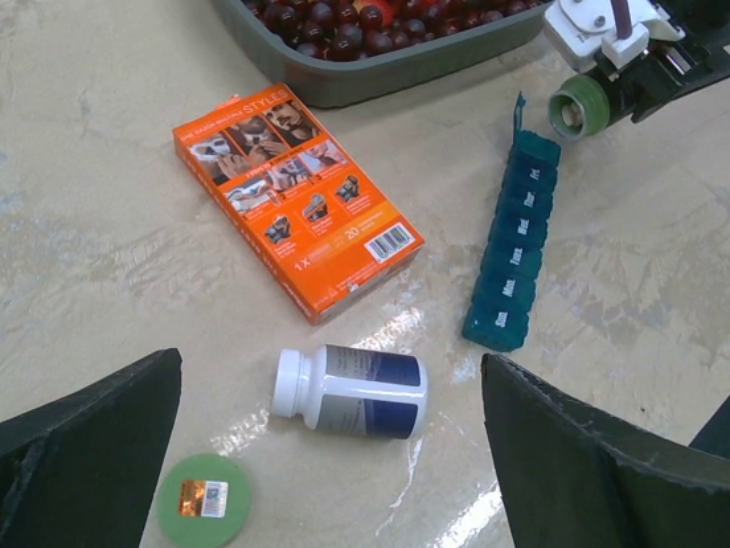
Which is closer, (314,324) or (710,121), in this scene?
(314,324)

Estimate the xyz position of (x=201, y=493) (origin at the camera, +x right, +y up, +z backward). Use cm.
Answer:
(-8.9, -11.9, -27.7)

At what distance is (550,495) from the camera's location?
0.318 feet

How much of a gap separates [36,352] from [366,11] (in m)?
0.35

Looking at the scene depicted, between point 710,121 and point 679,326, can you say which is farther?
point 710,121

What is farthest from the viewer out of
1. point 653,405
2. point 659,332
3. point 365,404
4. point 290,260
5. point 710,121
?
point 710,121

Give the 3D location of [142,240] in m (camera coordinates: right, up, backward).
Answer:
(-0.154, 0.023, -0.353)

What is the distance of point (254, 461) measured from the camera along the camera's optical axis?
1.001 feet

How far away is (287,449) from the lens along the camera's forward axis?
31.2 cm

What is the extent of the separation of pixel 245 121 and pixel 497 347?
0.25 m

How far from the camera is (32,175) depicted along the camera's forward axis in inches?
14.04

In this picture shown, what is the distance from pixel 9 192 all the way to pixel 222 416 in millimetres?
215

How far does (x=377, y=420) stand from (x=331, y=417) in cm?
2.6

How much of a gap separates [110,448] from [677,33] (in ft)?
1.20

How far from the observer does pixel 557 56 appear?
0.54 meters

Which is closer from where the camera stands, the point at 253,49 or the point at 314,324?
the point at 314,324

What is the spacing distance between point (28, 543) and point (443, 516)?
0.28 meters

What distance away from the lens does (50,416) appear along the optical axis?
93mm

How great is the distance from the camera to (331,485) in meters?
0.31

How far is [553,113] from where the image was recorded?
0.43 m

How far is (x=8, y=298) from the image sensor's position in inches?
12.44

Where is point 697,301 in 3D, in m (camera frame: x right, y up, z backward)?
(0.280, -0.023, -0.433)

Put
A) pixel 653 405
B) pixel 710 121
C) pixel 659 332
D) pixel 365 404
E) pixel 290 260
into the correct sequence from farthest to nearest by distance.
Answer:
pixel 710 121
pixel 659 332
pixel 653 405
pixel 290 260
pixel 365 404
